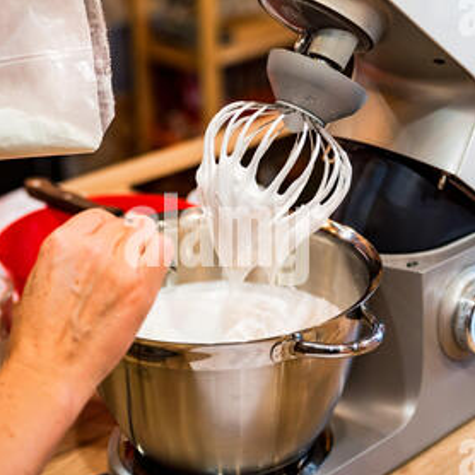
Can I get the width of the stainless steel mixing bowl at x=250, y=378 in m?
0.223 m
What depth would a depth sensor at the camera report for the stainless steel mixing bowl at x=250, y=378 in m?
1.062 m
